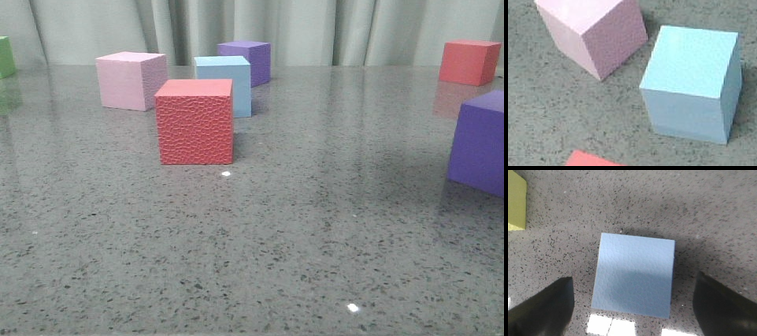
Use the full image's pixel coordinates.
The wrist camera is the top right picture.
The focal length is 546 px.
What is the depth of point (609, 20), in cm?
44.2
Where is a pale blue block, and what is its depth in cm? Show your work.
Pixel: (693, 81)
Opposite edges: (682, 137), (699, 29)
Span in pixels = sqrt((699 - 682)^2 + (137 - 29)^2) = 109 px
Real span: about 8.3 cm
Depth = focal length * real span / span in pixels = 546 * 8.3 / 109 = 41.6 cm
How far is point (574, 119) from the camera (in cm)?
46.2
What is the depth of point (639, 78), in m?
0.473
